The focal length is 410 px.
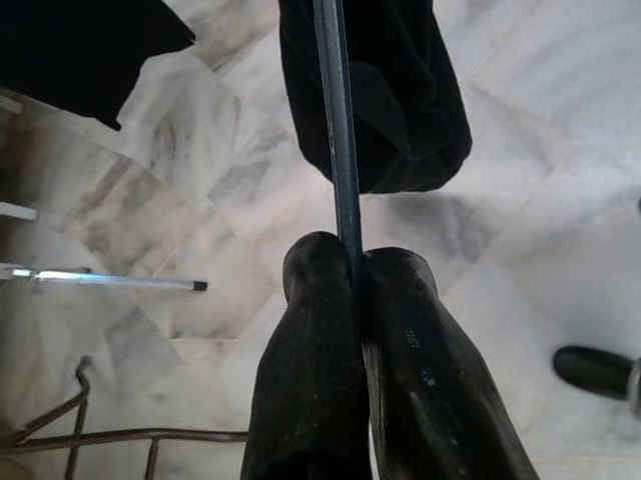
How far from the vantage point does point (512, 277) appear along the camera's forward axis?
0.719 meters

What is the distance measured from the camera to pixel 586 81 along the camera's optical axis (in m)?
0.730

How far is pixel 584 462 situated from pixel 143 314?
3.183 ft

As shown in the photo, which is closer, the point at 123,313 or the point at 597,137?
the point at 597,137

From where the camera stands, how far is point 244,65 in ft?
3.442

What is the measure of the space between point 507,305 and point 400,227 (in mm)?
242

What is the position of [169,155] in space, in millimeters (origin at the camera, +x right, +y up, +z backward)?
(-423, 237, -1105)

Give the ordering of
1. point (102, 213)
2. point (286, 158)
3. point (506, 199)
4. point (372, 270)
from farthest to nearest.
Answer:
1. point (102, 213)
2. point (286, 158)
3. point (506, 199)
4. point (372, 270)

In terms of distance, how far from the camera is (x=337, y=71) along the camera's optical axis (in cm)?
9.3

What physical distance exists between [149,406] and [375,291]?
108.2 cm

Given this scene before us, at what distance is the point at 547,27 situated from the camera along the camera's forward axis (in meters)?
0.771

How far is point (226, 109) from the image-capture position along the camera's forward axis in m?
1.049

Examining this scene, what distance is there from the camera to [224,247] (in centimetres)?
97.7

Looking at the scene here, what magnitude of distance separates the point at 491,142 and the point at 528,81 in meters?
0.133

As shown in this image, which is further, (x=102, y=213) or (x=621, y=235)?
(x=102, y=213)

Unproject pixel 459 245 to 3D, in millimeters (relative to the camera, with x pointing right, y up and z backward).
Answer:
(249, -6, -765)

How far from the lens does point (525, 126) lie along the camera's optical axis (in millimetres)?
755

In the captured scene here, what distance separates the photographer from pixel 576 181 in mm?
707

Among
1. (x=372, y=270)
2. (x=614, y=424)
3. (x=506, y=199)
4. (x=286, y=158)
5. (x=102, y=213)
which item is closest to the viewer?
(x=372, y=270)

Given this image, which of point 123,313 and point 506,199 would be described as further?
point 123,313

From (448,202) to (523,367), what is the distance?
0.319 metres

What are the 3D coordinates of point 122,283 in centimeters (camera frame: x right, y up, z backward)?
(-44.8, -9.0, -89.8)

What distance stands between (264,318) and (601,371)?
2.040ft
